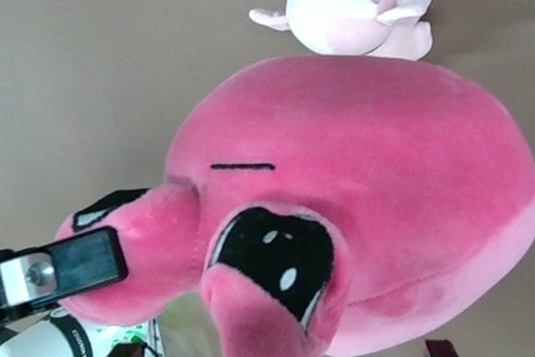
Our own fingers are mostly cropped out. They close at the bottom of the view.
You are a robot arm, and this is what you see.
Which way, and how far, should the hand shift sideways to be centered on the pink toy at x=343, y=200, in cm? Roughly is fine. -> Right by 2 centimetres.
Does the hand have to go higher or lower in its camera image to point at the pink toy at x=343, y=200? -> Up.
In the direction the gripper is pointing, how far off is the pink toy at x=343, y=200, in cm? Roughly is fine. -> Approximately 5 centimetres.
